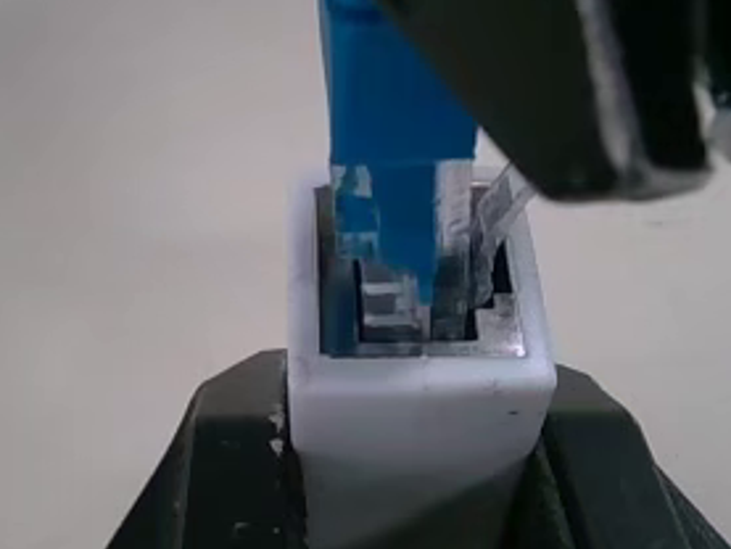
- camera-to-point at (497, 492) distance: 7.8 cm.
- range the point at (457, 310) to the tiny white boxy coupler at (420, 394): 0.7 cm.
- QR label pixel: Not in the image.
